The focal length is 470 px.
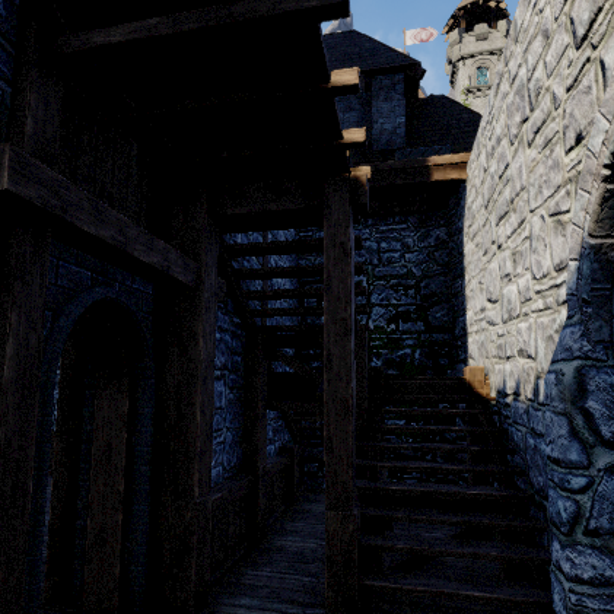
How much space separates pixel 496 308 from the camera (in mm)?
6224

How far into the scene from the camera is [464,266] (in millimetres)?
8973

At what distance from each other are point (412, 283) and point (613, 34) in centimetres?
714

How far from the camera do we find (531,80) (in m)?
4.58

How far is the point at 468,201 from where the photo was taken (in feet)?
27.4

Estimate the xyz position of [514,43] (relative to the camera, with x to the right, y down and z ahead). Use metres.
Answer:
(2.18, -2.78, 5.21)

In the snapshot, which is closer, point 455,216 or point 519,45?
point 519,45

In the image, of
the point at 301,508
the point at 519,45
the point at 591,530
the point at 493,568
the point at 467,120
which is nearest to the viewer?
the point at 591,530

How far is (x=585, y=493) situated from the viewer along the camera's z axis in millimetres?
2986

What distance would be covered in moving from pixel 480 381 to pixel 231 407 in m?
3.55

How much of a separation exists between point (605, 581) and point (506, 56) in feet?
17.2

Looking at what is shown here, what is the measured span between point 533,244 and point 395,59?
42.2 ft

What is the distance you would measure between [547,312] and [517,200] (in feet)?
5.06

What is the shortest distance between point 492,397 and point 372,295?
163 inches

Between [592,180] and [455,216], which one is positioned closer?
[592,180]

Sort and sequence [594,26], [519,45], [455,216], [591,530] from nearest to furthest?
[591,530], [594,26], [519,45], [455,216]

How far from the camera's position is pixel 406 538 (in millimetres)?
4300

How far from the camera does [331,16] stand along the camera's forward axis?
2580 mm

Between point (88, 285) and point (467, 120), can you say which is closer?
point (88, 285)

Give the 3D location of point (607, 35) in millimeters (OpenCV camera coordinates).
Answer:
(1810, -1632, 3011)

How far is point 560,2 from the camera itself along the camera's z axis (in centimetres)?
380

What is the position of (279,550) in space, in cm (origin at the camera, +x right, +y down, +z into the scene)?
(-36, 311, 579)

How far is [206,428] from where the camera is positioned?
14.5 feet
